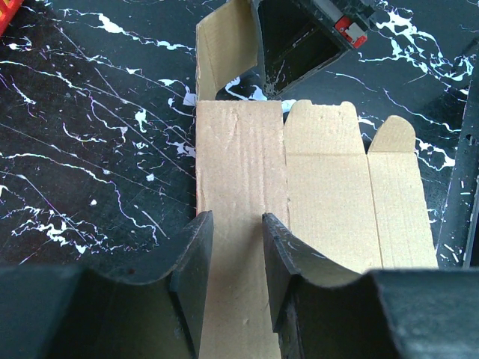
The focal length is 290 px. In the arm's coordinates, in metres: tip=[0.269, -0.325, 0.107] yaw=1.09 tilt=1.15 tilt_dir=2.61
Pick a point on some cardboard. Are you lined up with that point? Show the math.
Cardboard: at (242, 185)
Going straight down, the gripper lands at: (236, 220)
Gap right in the image ~ 0.004 m
Gap up in the image ~ 0.019 m
Image right, in the arm's axes = (cos(yaw), sin(yaw)) = (cos(1.09), sin(1.09)) = (0.462, 0.887)
Image up, in the arm's axes = (-sin(yaw), cos(yaw)) = (-0.887, 0.462)
Move = gap right * image right + gap up * image up = 0.004 * (0.462, 0.887) + 0.019 * (-0.887, 0.462) = (-0.015, 0.012) m
Target = tip + move = (0.269, -0.325) + (-0.015, 0.012) = (0.254, -0.313) m
Distance to move = sqrt((-0.015)**2 + 0.012**2) = 0.019 m
Lined up (within 0.02 m)? 0.019 < 0.02, so yes
